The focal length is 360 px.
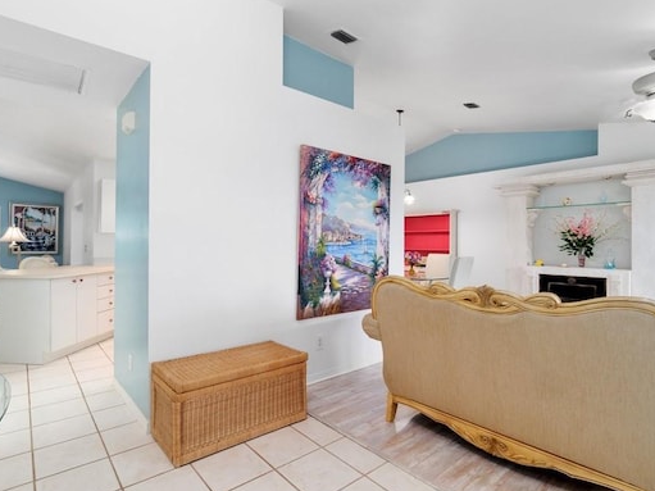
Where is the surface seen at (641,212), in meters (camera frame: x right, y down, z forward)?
(3.98, -0.43, 4.84)

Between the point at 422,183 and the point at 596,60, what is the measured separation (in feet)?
13.7

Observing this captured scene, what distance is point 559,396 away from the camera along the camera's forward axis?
5.88 ft

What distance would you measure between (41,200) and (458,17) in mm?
10432

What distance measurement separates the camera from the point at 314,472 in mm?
1981

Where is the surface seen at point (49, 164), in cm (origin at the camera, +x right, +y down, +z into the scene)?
(-511, -148, 643)

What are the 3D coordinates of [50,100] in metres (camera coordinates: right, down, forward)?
(-2.33, -1.22, 2.95)

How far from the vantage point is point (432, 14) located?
9.35 feet

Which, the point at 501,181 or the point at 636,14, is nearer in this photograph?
the point at 636,14

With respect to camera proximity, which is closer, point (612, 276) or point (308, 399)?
point (308, 399)

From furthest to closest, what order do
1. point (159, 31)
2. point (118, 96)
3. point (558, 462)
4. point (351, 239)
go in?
point (351, 239), point (118, 96), point (159, 31), point (558, 462)

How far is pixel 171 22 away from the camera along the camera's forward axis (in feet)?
7.88

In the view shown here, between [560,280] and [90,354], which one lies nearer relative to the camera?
[90,354]

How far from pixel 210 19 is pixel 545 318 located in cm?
286

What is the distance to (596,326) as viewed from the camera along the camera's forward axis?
1.66 meters

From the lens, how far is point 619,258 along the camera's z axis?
521cm

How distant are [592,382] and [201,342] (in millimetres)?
2242

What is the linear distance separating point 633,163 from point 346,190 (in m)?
3.98

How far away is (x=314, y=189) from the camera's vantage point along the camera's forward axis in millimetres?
3245

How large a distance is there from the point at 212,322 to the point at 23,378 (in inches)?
82.2

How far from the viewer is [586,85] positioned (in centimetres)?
396

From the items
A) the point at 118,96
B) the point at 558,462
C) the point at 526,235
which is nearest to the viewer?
the point at 558,462

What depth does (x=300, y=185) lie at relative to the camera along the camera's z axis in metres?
3.15
